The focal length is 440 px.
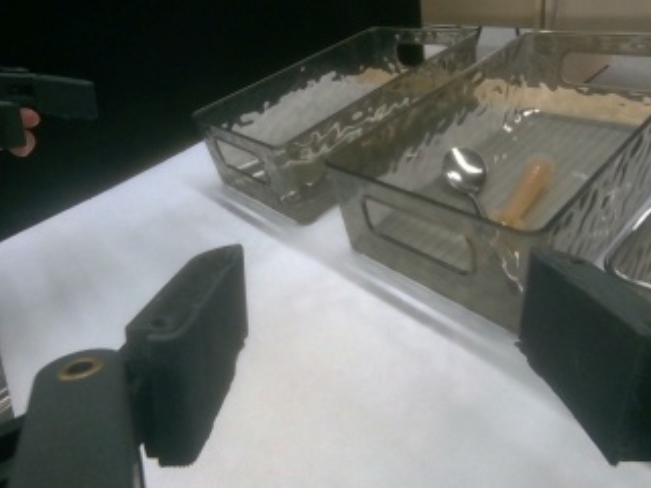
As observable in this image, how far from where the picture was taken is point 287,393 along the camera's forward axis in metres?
0.254

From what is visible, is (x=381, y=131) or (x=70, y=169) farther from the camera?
(x=70, y=169)

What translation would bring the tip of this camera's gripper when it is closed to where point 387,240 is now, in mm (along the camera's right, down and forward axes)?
(28, -9, 177)

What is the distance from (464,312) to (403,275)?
0.167 feet

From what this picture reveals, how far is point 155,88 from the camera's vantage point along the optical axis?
3.078 feet

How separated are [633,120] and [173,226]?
42.7 centimetres

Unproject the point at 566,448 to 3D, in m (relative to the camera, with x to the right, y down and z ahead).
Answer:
(0.109, 0.092, 0.194)

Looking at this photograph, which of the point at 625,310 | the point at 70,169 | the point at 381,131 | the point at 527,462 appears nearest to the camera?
the point at 625,310

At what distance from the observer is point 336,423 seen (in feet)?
0.760

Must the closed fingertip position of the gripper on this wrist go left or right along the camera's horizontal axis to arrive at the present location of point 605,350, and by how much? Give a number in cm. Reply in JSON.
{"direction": "right", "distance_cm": 2.9}

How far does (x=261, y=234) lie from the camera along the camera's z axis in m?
0.385

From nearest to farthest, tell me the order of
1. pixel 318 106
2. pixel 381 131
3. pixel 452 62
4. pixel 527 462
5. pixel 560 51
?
1. pixel 527 462
2. pixel 381 131
3. pixel 560 51
4. pixel 452 62
5. pixel 318 106

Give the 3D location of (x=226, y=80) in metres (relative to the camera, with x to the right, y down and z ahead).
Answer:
(-0.224, -0.374, 1.017)

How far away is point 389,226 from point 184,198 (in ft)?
0.769

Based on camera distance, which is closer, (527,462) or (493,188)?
(527,462)

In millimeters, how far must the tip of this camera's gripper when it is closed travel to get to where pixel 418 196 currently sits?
135

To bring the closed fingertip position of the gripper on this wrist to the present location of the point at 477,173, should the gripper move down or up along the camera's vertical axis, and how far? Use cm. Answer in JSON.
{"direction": "up", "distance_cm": 6.3}

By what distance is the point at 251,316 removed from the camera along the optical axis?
31.0 cm

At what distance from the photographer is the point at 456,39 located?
45.7cm

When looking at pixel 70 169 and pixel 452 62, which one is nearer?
pixel 452 62

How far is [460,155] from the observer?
35.7cm

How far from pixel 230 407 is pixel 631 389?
23.0 centimetres

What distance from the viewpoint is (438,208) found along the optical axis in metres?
0.228

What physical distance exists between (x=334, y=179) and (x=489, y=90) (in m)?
0.197

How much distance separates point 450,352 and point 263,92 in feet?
1.130

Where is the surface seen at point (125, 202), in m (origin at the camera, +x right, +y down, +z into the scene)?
(-0.220, -0.046, 0.495)

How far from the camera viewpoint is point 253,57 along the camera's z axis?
1.020 metres
